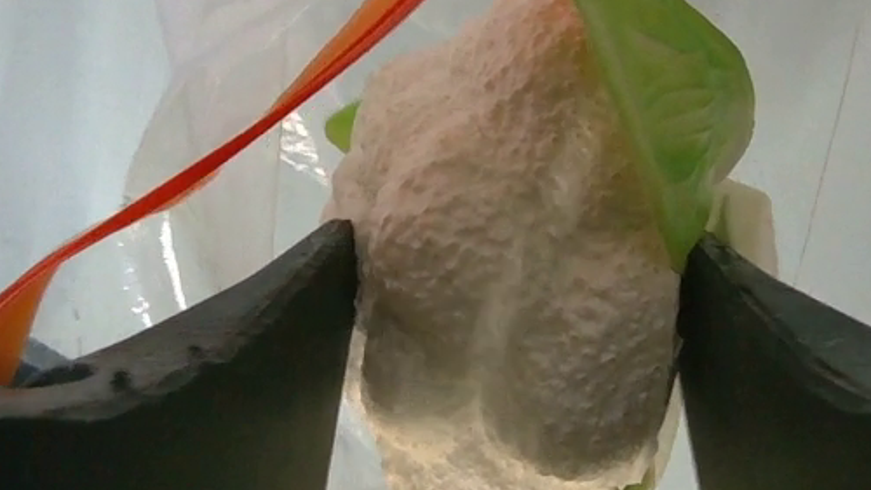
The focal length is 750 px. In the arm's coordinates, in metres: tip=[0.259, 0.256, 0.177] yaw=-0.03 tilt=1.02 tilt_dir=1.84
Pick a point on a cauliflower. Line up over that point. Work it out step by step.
Cauliflower: at (514, 339)
Going straight down, the gripper lands at: (510, 237)
Gap right in the image ≈ 0.012 m
Gap up in the image ≈ -0.015 m
Image right, in the arm's axes = (cos(yaw), sin(yaw)) = (cos(-0.03), sin(-0.03)) = (1.000, -0.030)
Image up, in the arm's axes = (-sin(yaw), cos(yaw)) = (0.030, 1.000)
Move = gap right × image right + gap up × image up = 0.012 × (1.000, -0.030) + (-0.015) × (0.030, 1.000) = (0.012, -0.015) m
Goal = tip + move = (0.259, 0.256) + (0.012, -0.015) = (0.271, 0.241) m
Distance to move = √(0.012² + (-0.015)²) = 0.019 m
Lined up before the move (within 0.02 m)? 0.019 < 0.02, so yes
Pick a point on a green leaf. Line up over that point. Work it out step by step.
Green leaf: at (668, 60)
Going straight down, the gripper lands at: (510, 237)
Gap right in the image ≈ 0.036 m
Gap up in the image ≈ 0.030 m
Image right, in the arm's axes = (cos(yaw), sin(yaw)) = (cos(-0.03), sin(-0.03)) = (1.000, -0.030)
Image up, in the arm's axes = (-sin(yaw), cos(yaw)) = (0.030, 1.000)
Move = gap right × image right + gap up × image up = 0.036 × (1.000, -0.030) + 0.030 × (0.030, 1.000) = (0.037, 0.029) m
Goal = tip + move = (0.259, 0.256) + (0.037, 0.029) = (0.296, 0.285) m
Distance to move = √(0.037² + 0.029²) = 0.047 m
Lined up before the move (within 0.02 m)? 0.047 ≥ 0.02, so no
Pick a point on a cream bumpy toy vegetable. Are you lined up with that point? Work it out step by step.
Cream bumpy toy vegetable: at (546, 138)
Going straight down, the gripper lands at: (510, 237)
Gap right in the image ≈ 0.016 m
Gap up in the image ≈ 0.018 m
Image right, in the arm's axes = (cos(yaw), sin(yaw)) = (cos(-0.03), sin(-0.03)) = (1.000, -0.030)
Image up, in the arm's axes = (-sin(yaw), cos(yaw)) = (0.030, 1.000)
Move = gap right × image right + gap up × image up = 0.016 × (1.000, -0.030) + 0.018 × (0.030, 1.000) = (0.017, 0.018) m
Goal = tip + move = (0.259, 0.256) + (0.017, 0.018) = (0.276, 0.274) m
Distance to move = √(0.017² + 0.018²) = 0.025 m
Lined up (within 0.02 m)? 0.025 ≥ 0.02, so no
